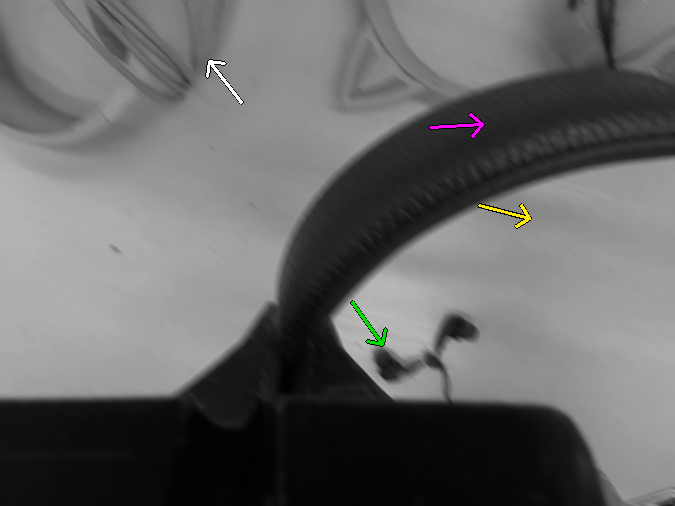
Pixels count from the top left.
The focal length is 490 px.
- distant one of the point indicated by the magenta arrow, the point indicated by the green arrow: The point indicated by the green arrow
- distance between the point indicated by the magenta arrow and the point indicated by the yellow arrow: 267 mm
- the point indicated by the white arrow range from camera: 325 mm
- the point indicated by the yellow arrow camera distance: 331 mm
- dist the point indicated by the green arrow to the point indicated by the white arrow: 228 mm
